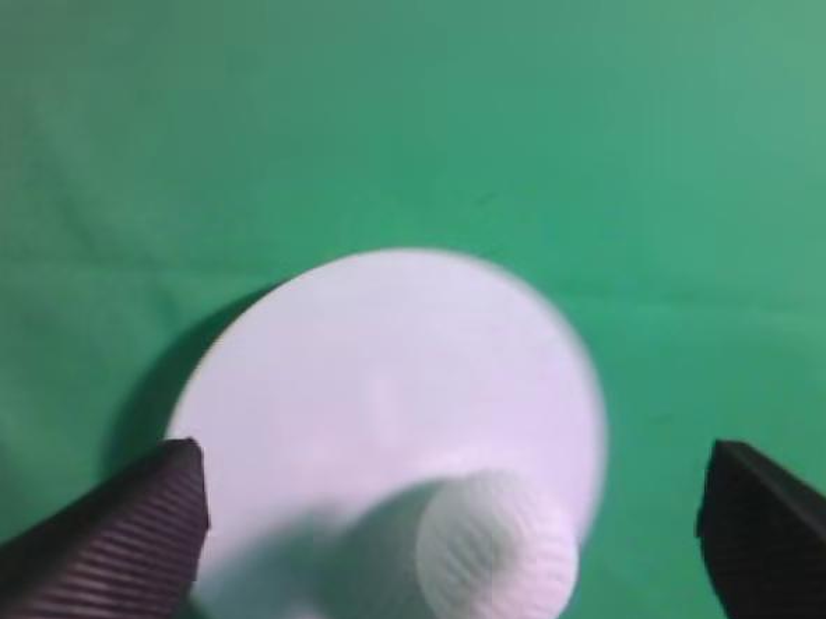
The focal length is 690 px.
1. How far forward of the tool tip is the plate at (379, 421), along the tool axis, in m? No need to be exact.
0.07 metres
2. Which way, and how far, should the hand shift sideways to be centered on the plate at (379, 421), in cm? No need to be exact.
2 centimetres left
